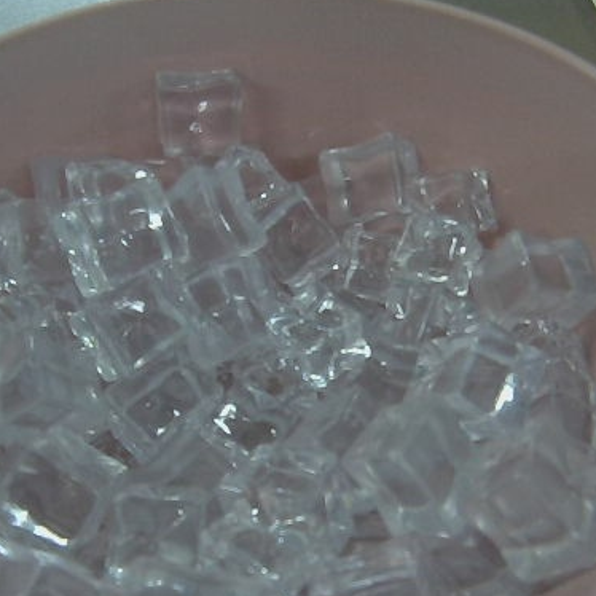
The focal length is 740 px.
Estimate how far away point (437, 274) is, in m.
0.193
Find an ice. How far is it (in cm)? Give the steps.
Position in the image: (199, 104)
Edges: (199, 71), (201, 157)
Size in pixels = sqrt((201 - 199)^2 + (157 - 71)^2) = 86 px
Real size ≈ 2.5 cm
Depth = focal length * real size / size in pixels = 740 * 2.5 / 86 = 21.5 cm
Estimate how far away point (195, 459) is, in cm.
16.9
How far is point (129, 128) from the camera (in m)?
0.223
